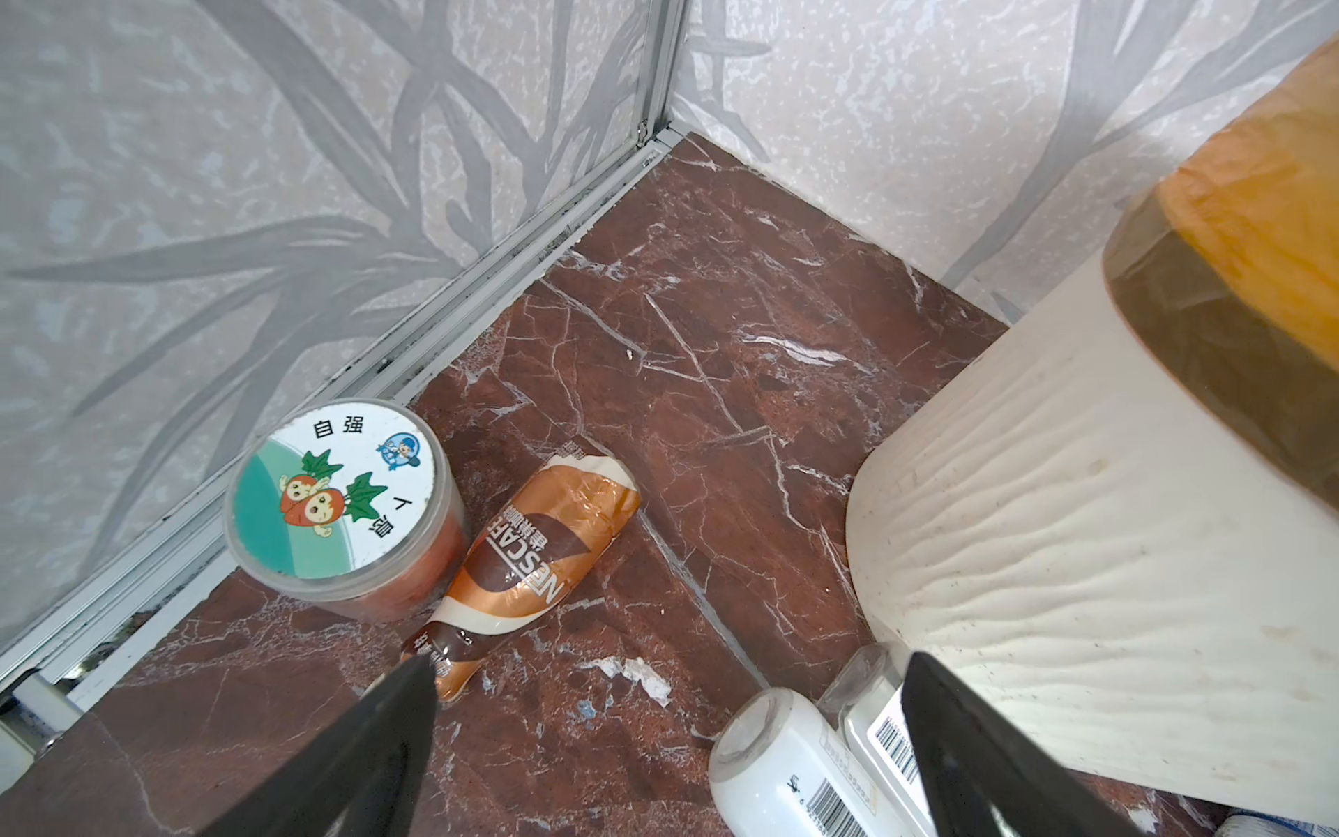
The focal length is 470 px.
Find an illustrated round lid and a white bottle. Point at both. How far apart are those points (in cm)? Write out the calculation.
Illustrated round lid: at (332, 498), depth ≈ 19.9 cm
White bottle: at (792, 786), depth ≈ 20.8 cm
Gap across the image ≈ 23.1 cm
Depth gap = 20.8 − 19.9 = 0.9 cm
Total distance = √(gap across the image² + depth gap²) = √(23.1² + 0.9²) = 23.1 cm
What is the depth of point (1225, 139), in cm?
16.5
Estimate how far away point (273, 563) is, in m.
0.184
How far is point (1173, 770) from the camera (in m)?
0.190
